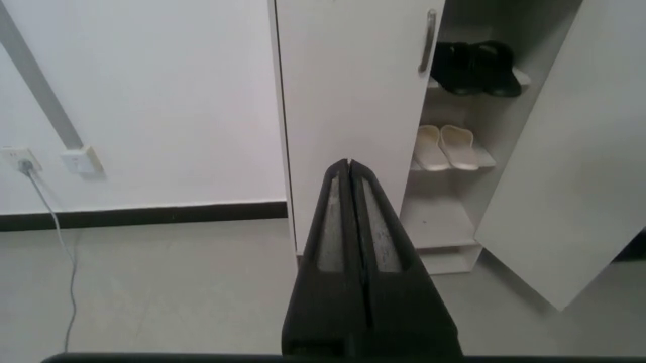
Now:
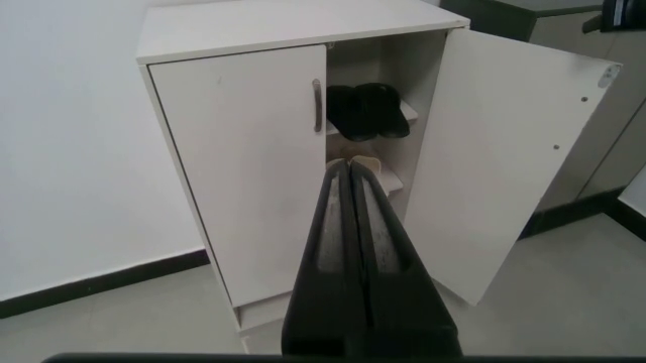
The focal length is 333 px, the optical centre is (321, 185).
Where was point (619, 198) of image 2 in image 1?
out of view
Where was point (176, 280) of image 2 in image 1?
[248, 227]
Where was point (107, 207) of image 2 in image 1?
[203, 141]
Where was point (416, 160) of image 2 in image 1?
[519, 133]
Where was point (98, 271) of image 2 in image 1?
[185, 203]
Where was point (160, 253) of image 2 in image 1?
[240, 197]
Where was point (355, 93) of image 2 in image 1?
[463, 51]
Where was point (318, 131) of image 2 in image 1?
[421, 72]
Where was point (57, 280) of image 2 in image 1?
[151, 204]
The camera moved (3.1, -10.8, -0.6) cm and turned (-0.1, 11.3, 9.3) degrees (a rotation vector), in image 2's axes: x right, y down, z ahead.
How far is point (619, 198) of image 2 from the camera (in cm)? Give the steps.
Same point in image 1: out of view, so can't triangulate
Estimated depth ≈ 125.9 cm
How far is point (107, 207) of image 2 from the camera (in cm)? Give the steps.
Same point in image 1: (203, 141)
Lens distortion: small
Without the rotation = (203, 141) rotated by (0.1, -11.3, -9.3) degrees = (116, 163)
Parallax in y = 163 - 207 = -44 px
Pixels from centre = 163 - 185 = -22 px
Depth = (focal length × move down - pixels from centre × move ahead) / parallax = (333 × (-10.8) - (-22) × (-0.6)) / (-44) = (-3596.4 - 13.2) / (-44) = -3609.6 / (-44) = 82.0 cm
